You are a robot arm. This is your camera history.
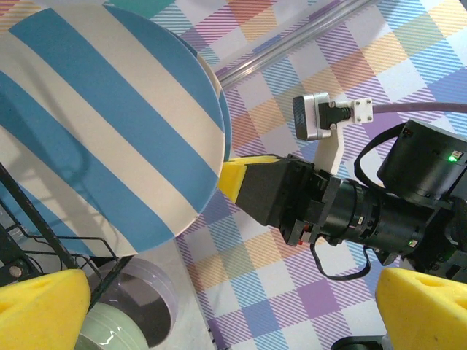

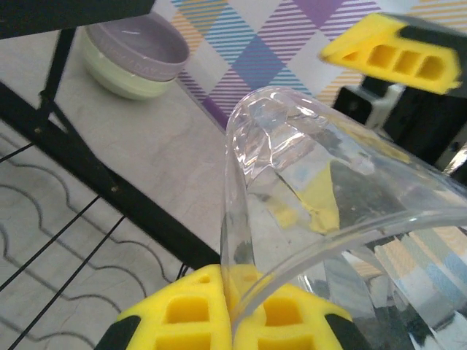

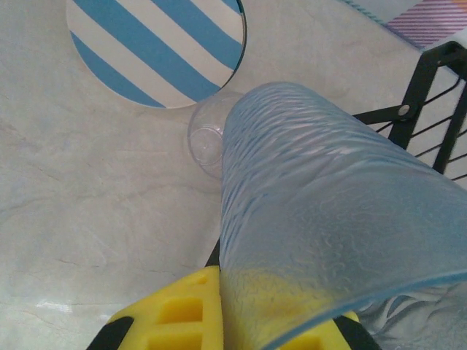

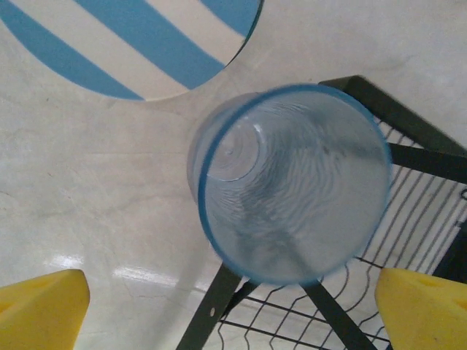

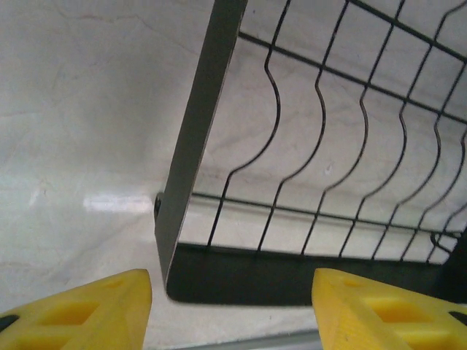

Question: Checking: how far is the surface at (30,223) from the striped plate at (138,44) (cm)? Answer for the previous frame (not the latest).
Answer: 19.8 cm

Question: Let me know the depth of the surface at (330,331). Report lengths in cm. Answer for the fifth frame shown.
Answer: 7.9 cm

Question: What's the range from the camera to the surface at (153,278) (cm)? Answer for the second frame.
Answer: 31.8 cm

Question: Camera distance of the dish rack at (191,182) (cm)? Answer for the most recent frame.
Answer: 12.0 cm

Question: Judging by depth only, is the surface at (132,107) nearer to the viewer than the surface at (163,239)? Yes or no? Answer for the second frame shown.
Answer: no

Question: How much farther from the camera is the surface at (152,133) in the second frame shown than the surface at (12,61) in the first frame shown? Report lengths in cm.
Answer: 25.0 cm

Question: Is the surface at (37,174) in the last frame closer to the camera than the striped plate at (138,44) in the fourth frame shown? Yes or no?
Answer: yes

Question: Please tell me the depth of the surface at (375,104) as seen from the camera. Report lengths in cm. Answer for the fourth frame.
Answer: 25.8 cm

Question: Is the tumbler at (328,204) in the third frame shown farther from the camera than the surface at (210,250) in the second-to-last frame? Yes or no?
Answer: no

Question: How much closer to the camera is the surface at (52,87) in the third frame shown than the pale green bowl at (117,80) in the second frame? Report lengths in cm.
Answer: 7.3 cm

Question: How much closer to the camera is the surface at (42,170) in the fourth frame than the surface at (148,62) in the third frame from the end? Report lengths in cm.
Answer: 7.5 cm

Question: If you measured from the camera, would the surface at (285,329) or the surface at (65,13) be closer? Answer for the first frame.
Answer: the surface at (65,13)

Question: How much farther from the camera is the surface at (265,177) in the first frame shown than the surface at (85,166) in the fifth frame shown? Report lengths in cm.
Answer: 8.1 cm

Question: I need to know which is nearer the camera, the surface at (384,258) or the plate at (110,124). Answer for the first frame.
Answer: the plate at (110,124)

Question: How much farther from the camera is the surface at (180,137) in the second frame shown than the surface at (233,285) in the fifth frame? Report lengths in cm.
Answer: 34.9 cm

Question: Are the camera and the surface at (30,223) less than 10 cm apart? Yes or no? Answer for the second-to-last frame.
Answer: no

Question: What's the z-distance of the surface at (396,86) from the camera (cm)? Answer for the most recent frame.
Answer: 21.1 cm

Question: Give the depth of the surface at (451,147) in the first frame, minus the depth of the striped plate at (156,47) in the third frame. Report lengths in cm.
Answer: -11.9 cm

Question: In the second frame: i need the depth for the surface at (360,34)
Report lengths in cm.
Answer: 14.2 cm

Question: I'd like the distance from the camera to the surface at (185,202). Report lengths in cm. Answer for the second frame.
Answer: 42.9 cm

